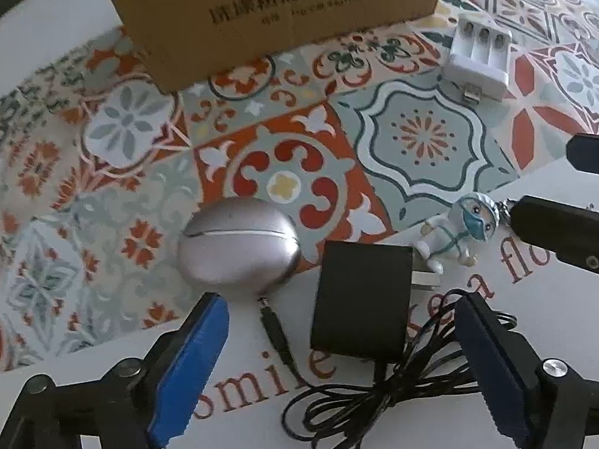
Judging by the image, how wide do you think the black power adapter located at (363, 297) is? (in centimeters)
Roughly 4.0cm
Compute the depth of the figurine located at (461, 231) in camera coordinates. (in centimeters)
Roughly 16.9cm
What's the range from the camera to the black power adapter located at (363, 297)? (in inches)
Roughly 5.8in
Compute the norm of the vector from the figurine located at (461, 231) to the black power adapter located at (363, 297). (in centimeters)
Roughly 6.1cm
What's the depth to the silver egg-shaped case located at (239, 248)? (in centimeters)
Roughly 15.5cm
